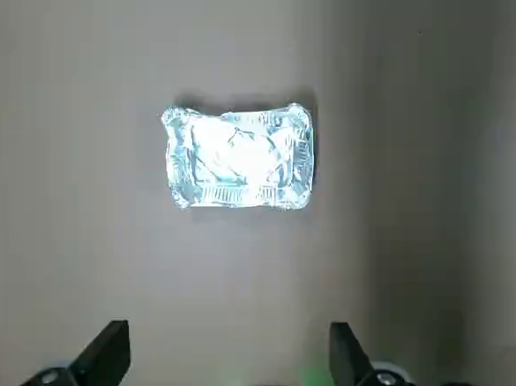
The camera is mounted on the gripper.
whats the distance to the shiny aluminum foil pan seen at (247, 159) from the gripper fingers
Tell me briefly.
My estimate: 419 millimetres.

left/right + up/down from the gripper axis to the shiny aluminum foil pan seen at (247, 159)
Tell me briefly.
Move 3 millimetres left and 92 millimetres up.

